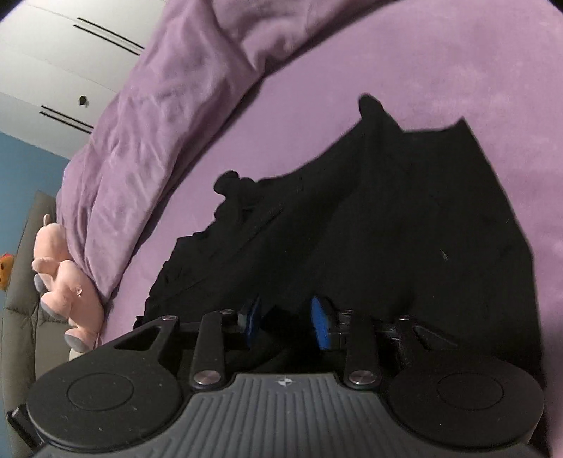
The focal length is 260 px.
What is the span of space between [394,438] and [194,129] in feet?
1.332

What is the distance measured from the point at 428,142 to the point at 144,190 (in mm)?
457

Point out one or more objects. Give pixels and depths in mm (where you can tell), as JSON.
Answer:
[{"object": "grey sofa", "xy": [21, 299]}, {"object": "pink plush toy", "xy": [63, 282], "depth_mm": 559}]

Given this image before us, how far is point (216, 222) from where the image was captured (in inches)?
9.65

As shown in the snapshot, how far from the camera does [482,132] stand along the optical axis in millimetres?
117

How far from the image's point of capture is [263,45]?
0.919ft

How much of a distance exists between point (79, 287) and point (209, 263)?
64.4 cm

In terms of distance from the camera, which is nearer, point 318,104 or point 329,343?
point 329,343

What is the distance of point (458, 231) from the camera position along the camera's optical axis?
0.112 metres

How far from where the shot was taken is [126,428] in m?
0.033

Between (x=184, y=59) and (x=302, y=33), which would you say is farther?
(x=184, y=59)

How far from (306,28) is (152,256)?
45.0cm

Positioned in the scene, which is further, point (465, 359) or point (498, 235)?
point (498, 235)

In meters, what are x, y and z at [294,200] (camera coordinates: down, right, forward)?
(-0.021, 0.009, 0.189)

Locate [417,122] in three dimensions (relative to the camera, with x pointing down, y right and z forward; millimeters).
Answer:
(-74, 92, 152)

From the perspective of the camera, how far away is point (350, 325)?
8.5cm

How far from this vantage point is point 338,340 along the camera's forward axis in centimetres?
8.5

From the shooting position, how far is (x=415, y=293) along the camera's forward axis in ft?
0.384
